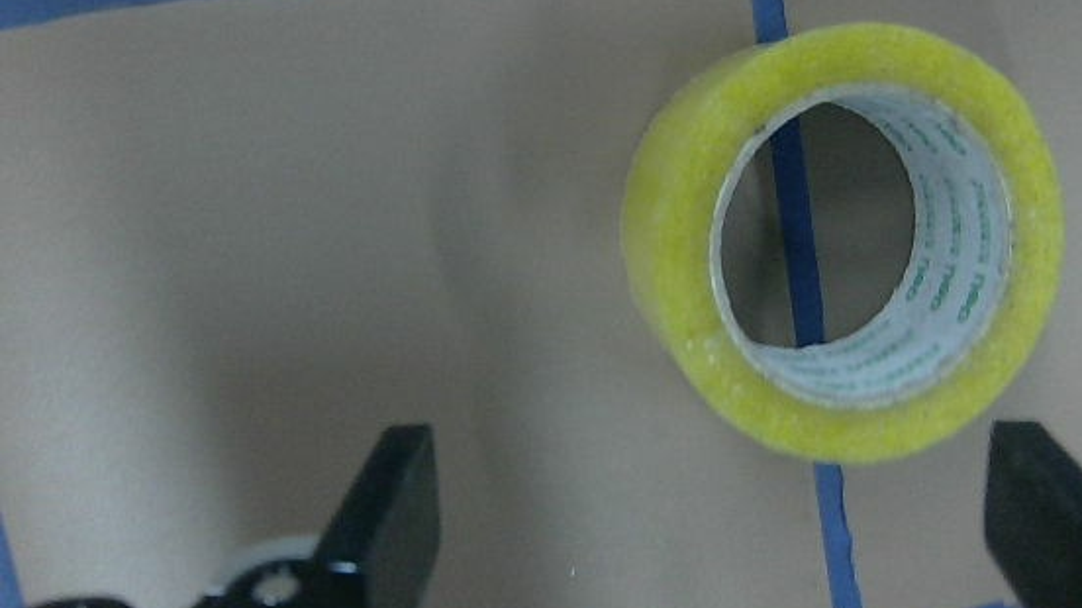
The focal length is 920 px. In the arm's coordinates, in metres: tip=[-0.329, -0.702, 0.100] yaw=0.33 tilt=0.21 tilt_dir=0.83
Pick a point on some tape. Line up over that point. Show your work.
Tape: pixel (877, 395)
Going straight down, the gripper lands at: (618, 318)
Gap right in the picture ≈ 0.061 m
Gap up in the picture ≈ -0.013 m
Picture right, in the arm's axes = (cos(yaw), sin(yaw)) = (cos(0.33), sin(0.33)) = (0.946, 0.324)
Picture up, in the arm's axes = (-sin(yaw), cos(yaw)) = (-0.324, 0.946)
Move = gap right · picture right + gap up · picture up = 0.061 · (0.946, 0.324) + (-0.013) · (-0.324, 0.946) = (0.062, 0.007) m
New position = tip + move = (-0.329, -0.702) + (0.062, 0.007) = (-0.267, -0.695) m
Distance to move = √(0.062² + 0.007²) = 0.062 m
Lined up before moving (within 0.02 m)? 0.062 ≥ 0.02, so no
